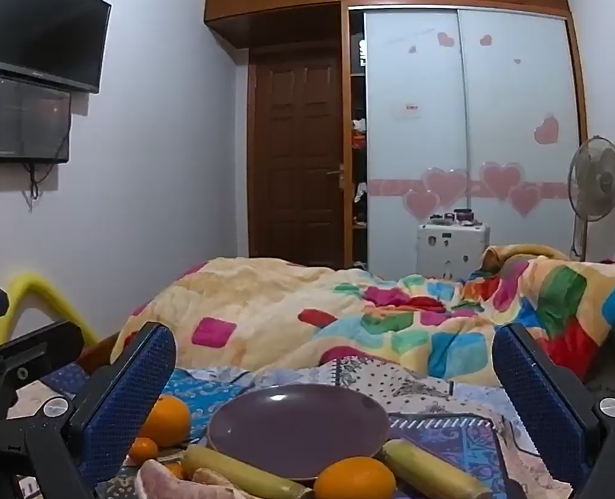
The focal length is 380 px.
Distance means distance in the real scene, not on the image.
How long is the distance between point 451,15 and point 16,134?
239.9cm

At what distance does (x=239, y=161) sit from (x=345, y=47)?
1.324 meters

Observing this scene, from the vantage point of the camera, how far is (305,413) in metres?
0.425

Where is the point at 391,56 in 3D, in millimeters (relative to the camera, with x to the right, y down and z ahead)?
(507, -1195, 2070)

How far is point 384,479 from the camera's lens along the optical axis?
0.246 meters

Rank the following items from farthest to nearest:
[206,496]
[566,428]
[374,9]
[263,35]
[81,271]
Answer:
1. [263,35]
2. [374,9]
3. [81,271]
4. [206,496]
5. [566,428]

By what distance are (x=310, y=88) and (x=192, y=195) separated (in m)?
1.251

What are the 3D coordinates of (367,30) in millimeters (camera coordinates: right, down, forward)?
(365, -1387, 2079)

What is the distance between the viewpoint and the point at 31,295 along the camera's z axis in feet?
3.735

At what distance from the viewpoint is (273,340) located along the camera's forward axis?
74.5 centimetres

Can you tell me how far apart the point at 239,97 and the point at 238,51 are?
1.383ft

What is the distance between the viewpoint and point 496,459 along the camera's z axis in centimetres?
30.0

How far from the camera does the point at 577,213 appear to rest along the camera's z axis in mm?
1482

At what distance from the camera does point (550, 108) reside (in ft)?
6.029

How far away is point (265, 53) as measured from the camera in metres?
2.821

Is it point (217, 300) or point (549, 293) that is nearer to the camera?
point (549, 293)

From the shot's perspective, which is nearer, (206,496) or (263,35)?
(206,496)
